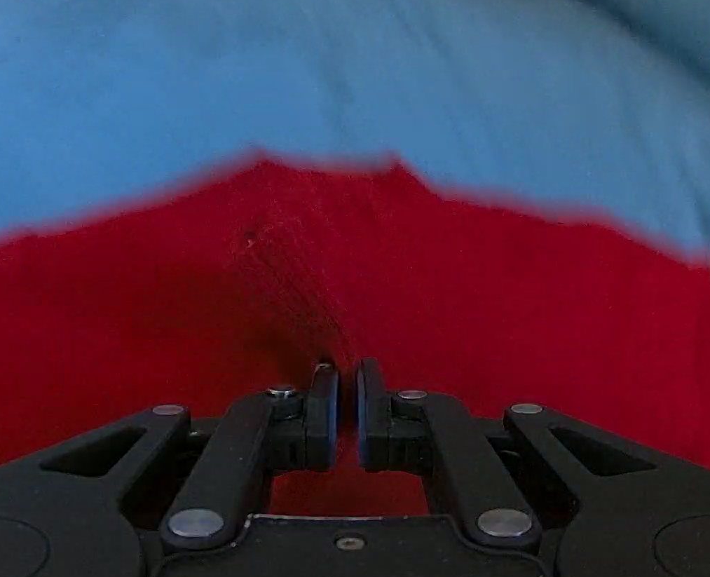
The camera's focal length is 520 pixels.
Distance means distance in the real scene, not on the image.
dist the spot at (x=632, y=377) to the spot at (x=123, y=125)?
13.6 inches

How far away from the viewer does the spot at (x=123, y=125) sit?
12.8 inches

depth from camera for the spot at (x=551, y=245)
10.6 inches

Estimate depth: the spot at (x=632, y=377).
8.3 inches

Distance from camera: which is greater, the spot at (x=316, y=55) or the spot at (x=440, y=270)?
the spot at (x=316, y=55)

Find the depth of the spot at (x=188, y=198).
10.6 inches

Work out how far the spot at (x=440, y=270) is from the spot at (x=395, y=289).
1.1 inches

How far into the scene is the spot at (x=395, y=289), counting from the camera?
9.4 inches

